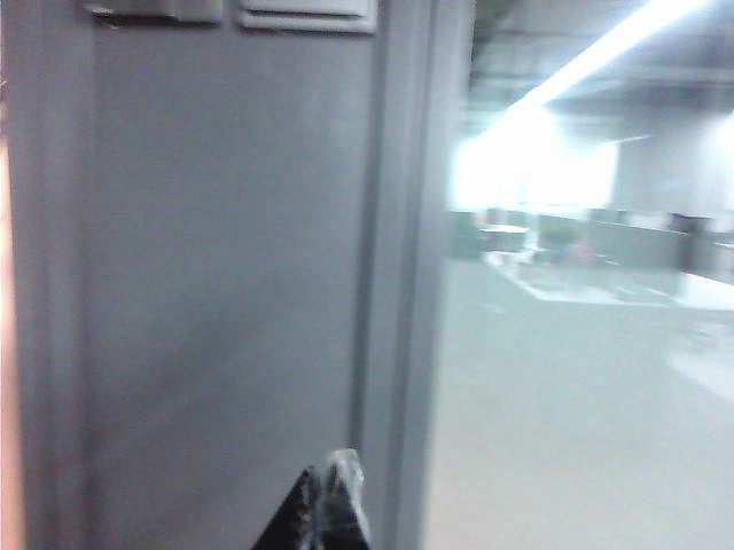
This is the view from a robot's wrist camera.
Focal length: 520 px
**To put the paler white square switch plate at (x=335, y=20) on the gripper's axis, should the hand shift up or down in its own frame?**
It's up in the gripper's frame.

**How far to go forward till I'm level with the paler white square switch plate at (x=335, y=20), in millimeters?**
Around 315 millimeters to go.

